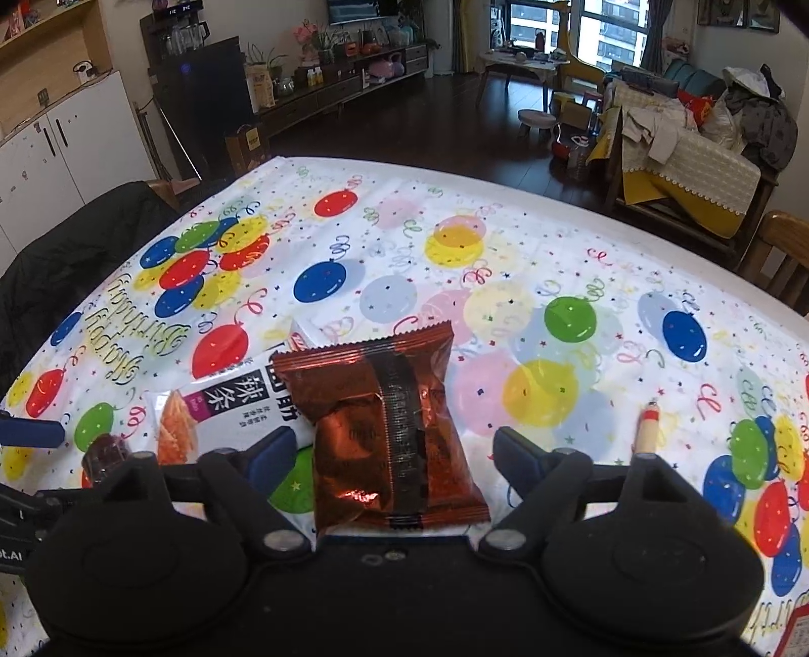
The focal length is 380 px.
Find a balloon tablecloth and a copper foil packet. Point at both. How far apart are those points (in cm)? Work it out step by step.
Balloon tablecloth: pixel (505, 262), depth ≈ 27.3 cm
Copper foil packet: pixel (389, 424), depth ≈ 14.5 cm
Difference across the image ≈ 12.6 cm
Depth difference = 27.3 - 14.5 = 12.8 cm
Straight-line distance = sqrt(difference across the image^2 + depth difference^2) = sqrt(12.6^2 + 12.8^2) = 18.0 cm
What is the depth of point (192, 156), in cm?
175.5
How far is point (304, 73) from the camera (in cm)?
220.5
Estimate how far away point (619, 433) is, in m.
0.183
